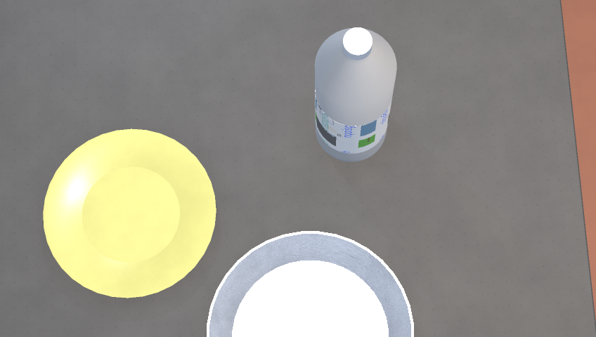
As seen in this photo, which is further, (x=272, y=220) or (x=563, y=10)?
(x=563, y=10)

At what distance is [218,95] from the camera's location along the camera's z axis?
1.70 meters

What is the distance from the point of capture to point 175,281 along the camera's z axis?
162.0 cm

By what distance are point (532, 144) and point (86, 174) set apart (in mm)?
547

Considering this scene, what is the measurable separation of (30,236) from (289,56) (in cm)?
38.8

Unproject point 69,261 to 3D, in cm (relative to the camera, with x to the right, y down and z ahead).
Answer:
(-27.3, 11.2, 163.0)

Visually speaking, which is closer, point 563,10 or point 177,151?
point 177,151

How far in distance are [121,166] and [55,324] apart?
0.679 feet

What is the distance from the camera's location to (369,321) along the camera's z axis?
63.62 inches

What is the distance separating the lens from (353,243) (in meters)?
1.60

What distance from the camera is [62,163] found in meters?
1.66

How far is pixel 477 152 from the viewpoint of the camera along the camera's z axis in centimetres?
167.1

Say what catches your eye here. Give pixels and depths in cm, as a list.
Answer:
- bottle [353, 93]: 143.3 cm

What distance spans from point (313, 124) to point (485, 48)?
9.31 inches

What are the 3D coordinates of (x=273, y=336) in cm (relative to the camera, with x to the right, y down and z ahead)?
(-3.0, 19.9, 161.3)

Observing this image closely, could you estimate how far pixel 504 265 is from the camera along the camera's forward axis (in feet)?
5.36

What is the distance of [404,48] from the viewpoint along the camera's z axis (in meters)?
1.71
